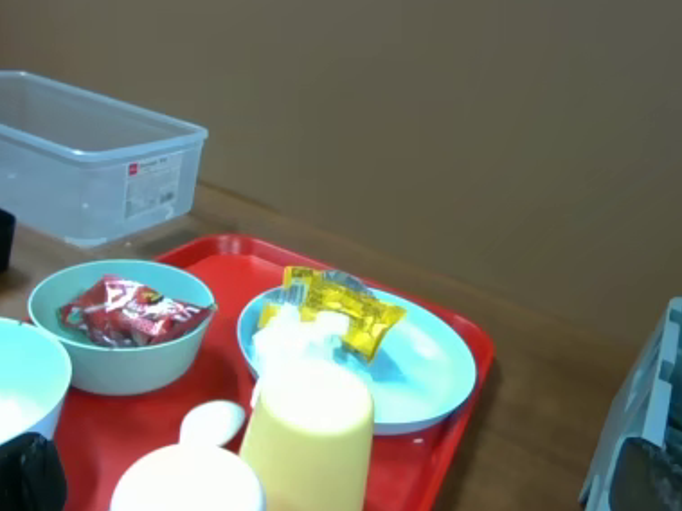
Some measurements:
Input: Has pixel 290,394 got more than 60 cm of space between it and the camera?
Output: no
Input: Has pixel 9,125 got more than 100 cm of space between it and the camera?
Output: no
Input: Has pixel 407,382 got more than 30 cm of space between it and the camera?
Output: yes
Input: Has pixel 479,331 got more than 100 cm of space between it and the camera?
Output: no
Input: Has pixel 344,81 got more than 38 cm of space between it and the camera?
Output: yes
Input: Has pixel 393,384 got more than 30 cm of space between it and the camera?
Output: yes
